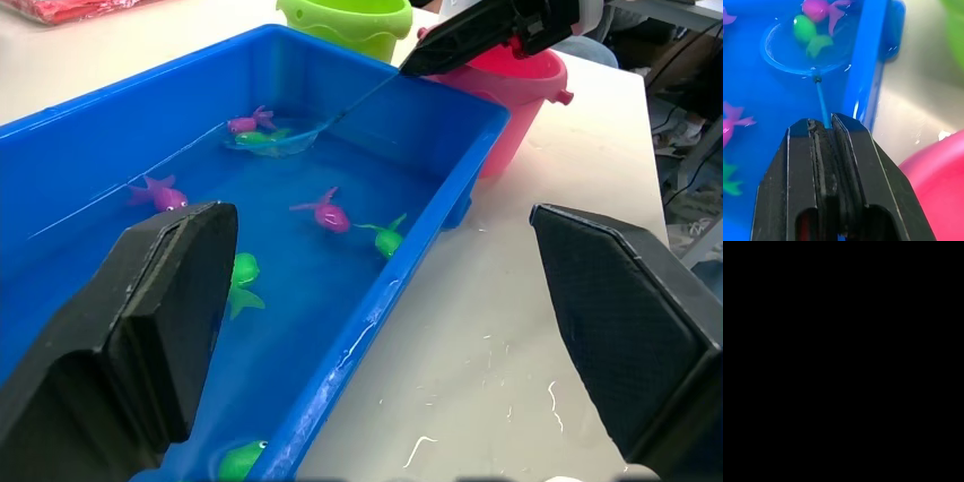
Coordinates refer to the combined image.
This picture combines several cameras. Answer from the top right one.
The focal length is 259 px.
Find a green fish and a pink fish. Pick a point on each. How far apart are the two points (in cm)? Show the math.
Green fish: pixel (807, 30), depth ≈ 19.1 cm
Pink fish: pixel (820, 7), depth ≈ 19.2 cm
Difference in the image plane ≈ 2.0 cm
Depth difference = 19.2 − 19.1 = 0.1 cm
Total distance = √(difference in the image plane² + depth difference²) = √(2.0² + 0.1²) = 2.0 cm
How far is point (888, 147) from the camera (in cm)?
17.2
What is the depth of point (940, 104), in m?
0.17
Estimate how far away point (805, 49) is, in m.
0.20
